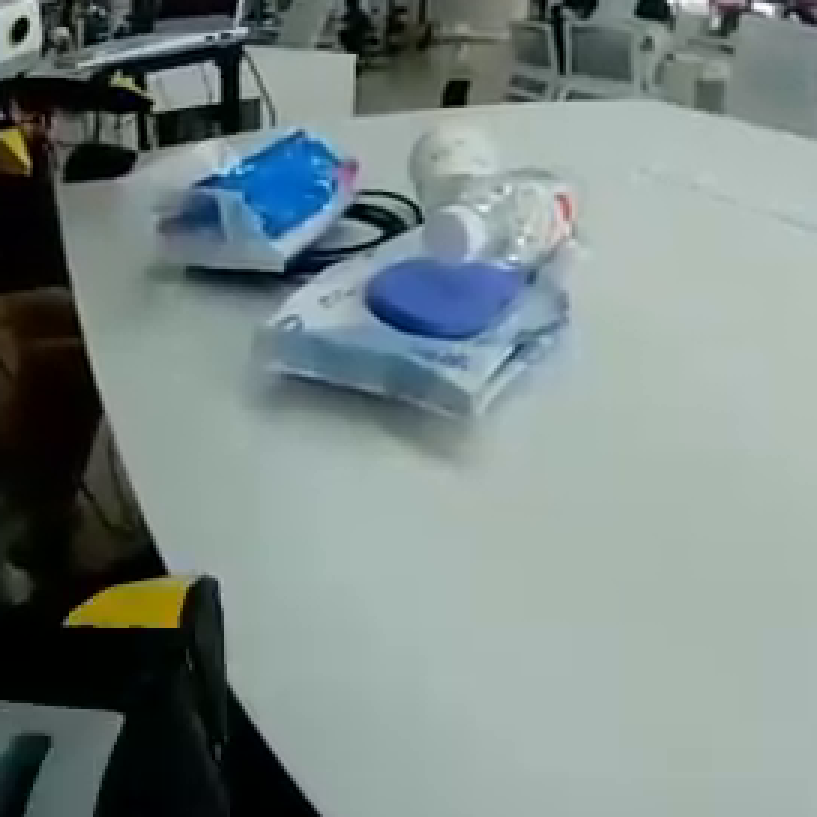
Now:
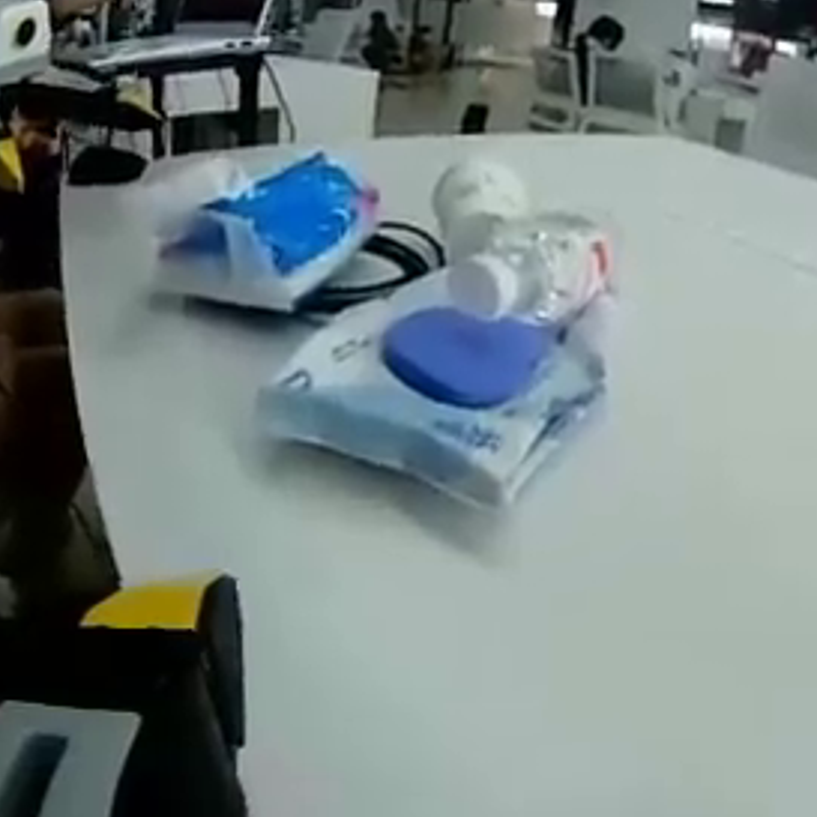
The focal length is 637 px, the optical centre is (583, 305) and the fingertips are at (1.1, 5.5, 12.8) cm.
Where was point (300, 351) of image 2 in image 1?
[291, 301]
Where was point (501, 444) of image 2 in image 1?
[470, 364]
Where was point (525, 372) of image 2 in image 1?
[495, 309]
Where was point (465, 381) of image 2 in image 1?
[440, 318]
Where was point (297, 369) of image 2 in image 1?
[289, 315]
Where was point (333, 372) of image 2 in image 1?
[322, 317]
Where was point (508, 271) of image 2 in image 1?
[475, 219]
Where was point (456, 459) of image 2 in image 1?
[430, 377]
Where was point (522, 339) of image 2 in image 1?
[494, 283]
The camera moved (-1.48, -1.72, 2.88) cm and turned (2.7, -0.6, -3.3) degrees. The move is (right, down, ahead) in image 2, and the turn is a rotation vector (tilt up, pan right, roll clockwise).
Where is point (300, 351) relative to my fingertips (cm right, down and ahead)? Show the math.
Match in image 1: (291, 301)
Lens distortion: too large to triangulate
Depth by eye ≈ 25.0 cm
Right of the camera ≈ -12.0 cm
Down from the camera ≈ 2.0 cm
Offset = (right, down, depth) - fingertips = (-12.0, 2.0, 25.0) - (1.1, 5.5, 12.8) = (-13.1, -3.5, 12.2) cm
Is that point where the fingertips would close? no
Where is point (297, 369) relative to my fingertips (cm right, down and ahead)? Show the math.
Match in image 1: (289, 315)
Lens distortion: too large to triangulate
Depth by eye ≈ 24.0 cm
Right of the camera ≈ -11.7 cm
Down from the camera ≈ 2.6 cm
Offset = (right, down, depth) - fingertips = (-11.7, 2.6, 24.0) - (1.1, 5.5, 12.8) = (-12.8, -2.9, 11.2) cm
Is that point where the fingertips would close? no
